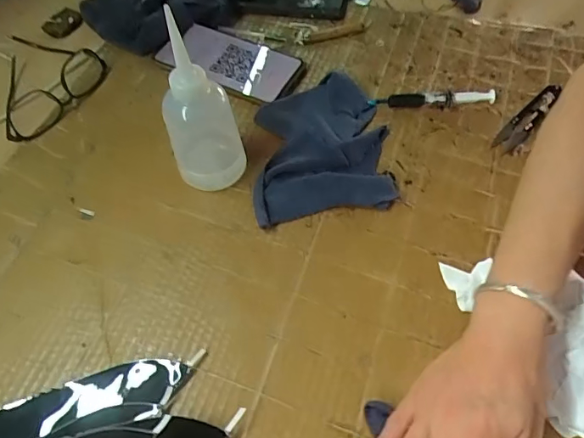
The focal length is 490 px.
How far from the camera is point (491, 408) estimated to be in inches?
12.09

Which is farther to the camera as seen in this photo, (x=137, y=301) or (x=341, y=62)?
(x=341, y=62)

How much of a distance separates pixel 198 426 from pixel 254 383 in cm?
5.1

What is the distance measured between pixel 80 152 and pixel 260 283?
0.239 meters

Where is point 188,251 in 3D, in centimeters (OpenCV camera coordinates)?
(-9.2, 2.9, 43.3)

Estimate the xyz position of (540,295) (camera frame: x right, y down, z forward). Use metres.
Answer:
(0.173, 0.053, 0.338)

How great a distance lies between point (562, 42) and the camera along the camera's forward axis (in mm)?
549

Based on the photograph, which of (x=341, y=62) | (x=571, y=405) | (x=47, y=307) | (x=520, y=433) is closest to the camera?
(x=520, y=433)

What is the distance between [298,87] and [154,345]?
0.307m

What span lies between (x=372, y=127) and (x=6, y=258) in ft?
1.196

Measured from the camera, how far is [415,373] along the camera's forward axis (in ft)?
1.219

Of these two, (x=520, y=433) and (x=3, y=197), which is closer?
(x=520, y=433)

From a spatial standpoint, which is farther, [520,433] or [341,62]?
[341,62]

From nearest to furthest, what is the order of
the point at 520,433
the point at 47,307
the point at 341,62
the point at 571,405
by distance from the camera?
1. the point at 520,433
2. the point at 571,405
3. the point at 47,307
4. the point at 341,62

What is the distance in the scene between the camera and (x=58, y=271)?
42.8 cm

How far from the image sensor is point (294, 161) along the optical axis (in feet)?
1.520

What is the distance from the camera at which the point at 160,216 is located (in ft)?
1.479

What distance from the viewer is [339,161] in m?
0.462

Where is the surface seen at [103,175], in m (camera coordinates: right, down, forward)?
(-0.187, -0.043, 0.481)

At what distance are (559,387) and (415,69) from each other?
346 mm

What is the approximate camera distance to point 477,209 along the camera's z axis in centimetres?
44.2

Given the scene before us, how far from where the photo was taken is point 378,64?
0.544m

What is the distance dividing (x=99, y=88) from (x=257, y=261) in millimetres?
279
